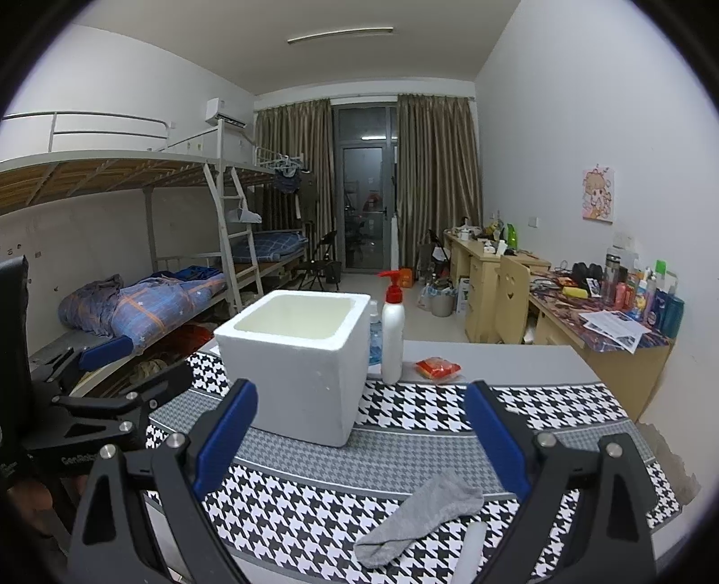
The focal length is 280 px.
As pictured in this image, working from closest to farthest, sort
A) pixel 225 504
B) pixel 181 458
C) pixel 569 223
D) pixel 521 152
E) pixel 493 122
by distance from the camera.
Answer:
pixel 181 458, pixel 225 504, pixel 569 223, pixel 521 152, pixel 493 122

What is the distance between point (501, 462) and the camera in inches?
2.92

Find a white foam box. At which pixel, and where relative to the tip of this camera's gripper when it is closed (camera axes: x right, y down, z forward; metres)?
(295, 360), offset (-0.072, 0.022, 0.162)

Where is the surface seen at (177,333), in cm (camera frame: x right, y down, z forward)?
(-134.6, 19.8, 170.4)

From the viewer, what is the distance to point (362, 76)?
9.613ft

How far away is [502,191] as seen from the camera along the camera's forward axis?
2545mm

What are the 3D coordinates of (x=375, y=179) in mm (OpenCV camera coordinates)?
(218, -1832, 3702)

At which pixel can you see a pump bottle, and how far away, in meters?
(392, 333), 0.439 meters

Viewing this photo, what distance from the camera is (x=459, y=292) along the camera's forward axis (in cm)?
256.0

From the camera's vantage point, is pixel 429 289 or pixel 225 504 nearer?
pixel 225 504

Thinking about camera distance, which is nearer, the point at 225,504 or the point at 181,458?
the point at 181,458

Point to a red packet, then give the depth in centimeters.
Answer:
[438,369], 46.9 centimeters

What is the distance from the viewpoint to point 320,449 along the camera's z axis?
334 mm

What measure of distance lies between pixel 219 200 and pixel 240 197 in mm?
296

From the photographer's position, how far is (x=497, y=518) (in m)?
0.209

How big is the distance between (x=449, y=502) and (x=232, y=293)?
2156 mm

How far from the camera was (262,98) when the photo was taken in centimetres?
326.7

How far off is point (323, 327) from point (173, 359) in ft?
5.655

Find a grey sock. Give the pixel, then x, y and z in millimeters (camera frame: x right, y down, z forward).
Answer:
[420,512], at (65, 220, 227)

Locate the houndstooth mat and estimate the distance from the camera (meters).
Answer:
[427, 413], 0.395 meters

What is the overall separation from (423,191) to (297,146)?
1.942 metres

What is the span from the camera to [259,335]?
304 millimetres
